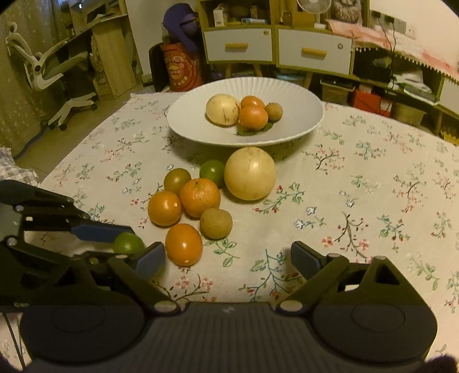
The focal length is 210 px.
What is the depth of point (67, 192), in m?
0.244
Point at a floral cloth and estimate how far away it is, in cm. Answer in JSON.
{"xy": [369, 185], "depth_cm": 19.6}
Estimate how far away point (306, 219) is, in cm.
17.9
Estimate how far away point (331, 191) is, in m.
0.197
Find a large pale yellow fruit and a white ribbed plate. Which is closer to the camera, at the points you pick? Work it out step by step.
Large pale yellow fruit: pixel (249, 169), depth: about 18.5 cm
White ribbed plate: pixel (303, 110), depth: about 26.4 cm
Compare the depths: 18.5 < 26.4
Closer to the camera: large pale yellow fruit
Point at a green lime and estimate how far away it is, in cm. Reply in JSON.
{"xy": [126, 242], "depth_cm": 15.7}
